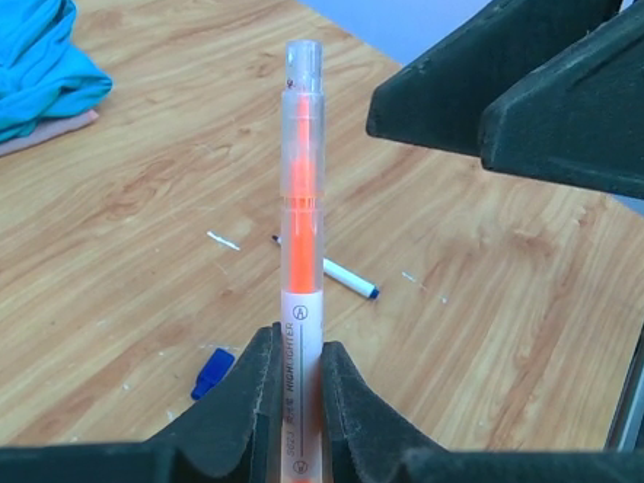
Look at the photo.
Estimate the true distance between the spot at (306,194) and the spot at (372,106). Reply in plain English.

The spot at (372,106) lies at a distance from the spot at (306,194) of about 3.8 cm.

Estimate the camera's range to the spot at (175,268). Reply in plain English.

From the lens, the spot at (175,268) is about 37.7 cm away.

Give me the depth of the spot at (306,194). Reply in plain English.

The estimated depth of the spot at (306,194) from the camera is 12.6 cm.

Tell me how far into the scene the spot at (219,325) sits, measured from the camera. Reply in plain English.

Along the camera's viewing axis, the spot at (219,325) is 35.7 cm out.

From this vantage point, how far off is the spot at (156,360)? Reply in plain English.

The estimated depth of the spot at (156,360) from the camera is 32.6 cm.

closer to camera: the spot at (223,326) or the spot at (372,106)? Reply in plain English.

Checking the spot at (223,326) against the spot at (372,106), the one with less depth is the spot at (372,106).

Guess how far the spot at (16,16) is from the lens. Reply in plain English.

The spot at (16,16) lies at roughly 44.9 cm from the camera.

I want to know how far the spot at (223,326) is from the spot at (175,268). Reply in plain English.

The distance separating the spot at (223,326) and the spot at (175,268) is roughly 5.4 cm.

